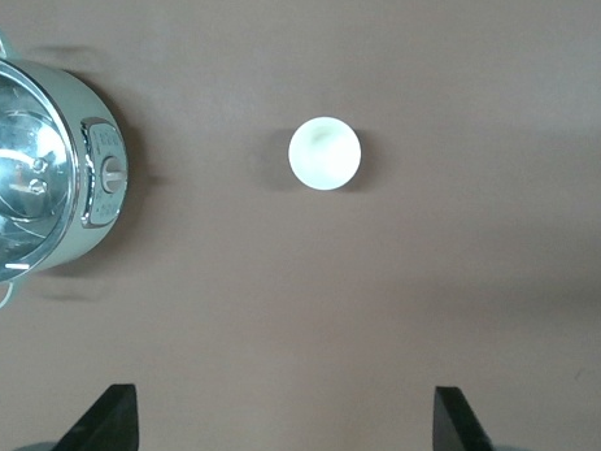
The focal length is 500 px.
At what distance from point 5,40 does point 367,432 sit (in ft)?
2.054

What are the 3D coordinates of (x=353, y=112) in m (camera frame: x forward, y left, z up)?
(0.610, -0.065, 0.137)

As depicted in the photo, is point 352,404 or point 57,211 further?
point 352,404

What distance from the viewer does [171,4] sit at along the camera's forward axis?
2.007 ft

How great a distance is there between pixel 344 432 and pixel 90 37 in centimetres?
60.2

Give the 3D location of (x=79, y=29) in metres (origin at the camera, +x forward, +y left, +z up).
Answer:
(0.626, 0.272, 0.242)

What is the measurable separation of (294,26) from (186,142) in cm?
19.3

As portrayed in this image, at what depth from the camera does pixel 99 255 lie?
0.665 metres

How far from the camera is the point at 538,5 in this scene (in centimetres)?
57.3

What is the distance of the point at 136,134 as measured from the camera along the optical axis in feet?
2.094

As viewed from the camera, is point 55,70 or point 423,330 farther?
point 423,330

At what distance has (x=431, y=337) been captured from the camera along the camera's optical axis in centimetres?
64.1

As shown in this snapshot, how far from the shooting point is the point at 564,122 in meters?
0.589

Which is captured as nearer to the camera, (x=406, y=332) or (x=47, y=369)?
(x=406, y=332)

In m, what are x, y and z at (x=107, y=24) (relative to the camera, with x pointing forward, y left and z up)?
(0.622, 0.237, 0.247)

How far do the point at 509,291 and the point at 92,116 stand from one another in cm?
53.6

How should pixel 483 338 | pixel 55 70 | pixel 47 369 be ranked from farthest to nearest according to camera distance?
1. pixel 47 369
2. pixel 483 338
3. pixel 55 70

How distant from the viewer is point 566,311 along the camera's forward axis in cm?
62.0

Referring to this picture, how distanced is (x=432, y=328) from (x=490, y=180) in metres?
0.199

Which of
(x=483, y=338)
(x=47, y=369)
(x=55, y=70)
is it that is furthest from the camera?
(x=47, y=369)

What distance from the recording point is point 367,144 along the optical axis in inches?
24.18

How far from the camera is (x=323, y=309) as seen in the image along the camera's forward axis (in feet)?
2.127

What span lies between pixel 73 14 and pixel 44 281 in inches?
13.51
